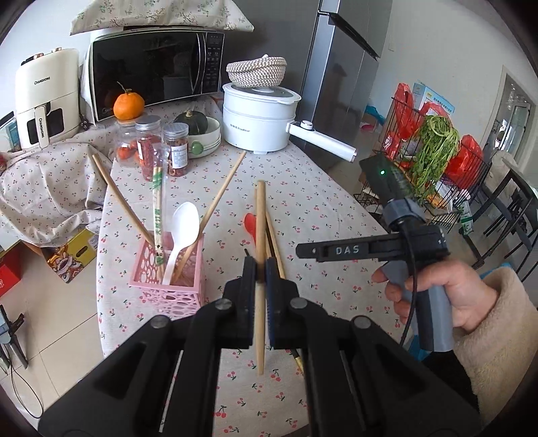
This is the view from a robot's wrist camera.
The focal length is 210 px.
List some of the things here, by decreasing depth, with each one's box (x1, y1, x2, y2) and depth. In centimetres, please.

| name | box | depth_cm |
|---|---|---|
| white electric cooking pot | [223, 83, 356, 162] | 51.7 |
| dark green pumpkin | [174, 110, 208, 135] | 49.8 |
| white woven basket | [226, 54, 287, 87] | 46.1 |
| glass jar | [115, 120, 139, 168] | 45.0 |
| glass jar | [163, 123, 189, 177] | 39.7 |
| red spoon | [243, 213, 256, 245] | 39.3 |
| orange pumpkin | [113, 82, 145, 120] | 37.4 |
| glass jar | [135, 115, 162, 181] | 35.7 |
| white plastic spoon | [162, 202, 200, 285] | 21.8 |
| pink plastic basket | [129, 236, 205, 320] | 21.0 |

